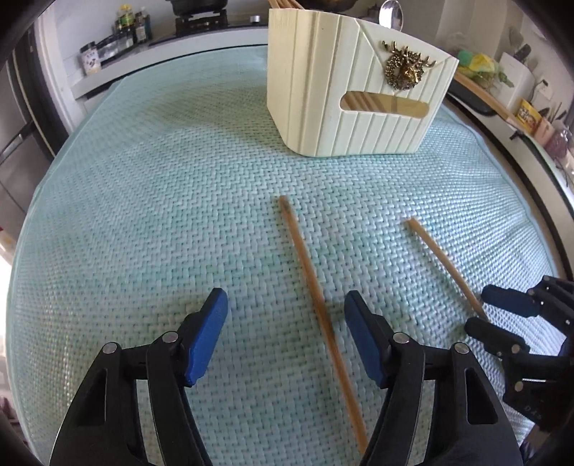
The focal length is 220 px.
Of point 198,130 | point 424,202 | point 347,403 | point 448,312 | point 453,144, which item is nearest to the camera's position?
point 347,403

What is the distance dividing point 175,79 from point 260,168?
0.326m

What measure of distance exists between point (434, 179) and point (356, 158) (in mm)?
90

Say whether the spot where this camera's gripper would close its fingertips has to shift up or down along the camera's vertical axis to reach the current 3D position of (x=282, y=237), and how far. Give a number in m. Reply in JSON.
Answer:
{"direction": "up", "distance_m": 0.035}

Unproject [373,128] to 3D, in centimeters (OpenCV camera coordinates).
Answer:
(7.5, -9.3, 16.2)

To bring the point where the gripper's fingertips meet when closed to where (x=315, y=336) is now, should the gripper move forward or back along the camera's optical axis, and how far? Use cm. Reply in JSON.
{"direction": "back", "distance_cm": 1.9}

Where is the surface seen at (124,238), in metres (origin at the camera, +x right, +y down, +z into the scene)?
(-0.120, 0.001, 0.134)

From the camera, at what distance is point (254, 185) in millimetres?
163

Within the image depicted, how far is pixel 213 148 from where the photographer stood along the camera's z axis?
185 millimetres

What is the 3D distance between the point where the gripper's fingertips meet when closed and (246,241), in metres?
0.041

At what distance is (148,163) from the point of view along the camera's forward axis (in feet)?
0.572

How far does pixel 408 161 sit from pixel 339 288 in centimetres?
16.5

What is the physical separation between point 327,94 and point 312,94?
0.035 feet

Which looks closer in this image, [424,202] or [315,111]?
[315,111]

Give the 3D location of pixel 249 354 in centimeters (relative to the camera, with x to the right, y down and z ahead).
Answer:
(-1.9, 6.2, 10.5)

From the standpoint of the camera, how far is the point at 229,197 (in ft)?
0.513

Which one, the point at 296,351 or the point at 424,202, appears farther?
the point at 424,202

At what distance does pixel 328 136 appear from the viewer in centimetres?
16.3

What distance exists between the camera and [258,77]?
28.6 centimetres

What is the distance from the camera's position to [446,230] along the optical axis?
0.153 metres

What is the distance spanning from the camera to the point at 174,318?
0.366 feet

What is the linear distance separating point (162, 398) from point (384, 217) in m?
0.167

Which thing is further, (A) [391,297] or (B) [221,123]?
(B) [221,123]

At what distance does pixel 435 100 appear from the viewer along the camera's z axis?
138mm

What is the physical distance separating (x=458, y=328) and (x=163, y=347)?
0.176m

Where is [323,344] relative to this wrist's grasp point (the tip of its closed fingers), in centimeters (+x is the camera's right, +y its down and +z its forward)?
(2.1, 2.3, -2.1)

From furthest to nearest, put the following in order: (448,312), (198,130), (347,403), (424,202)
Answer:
(198,130), (424,202), (448,312), (347,403)
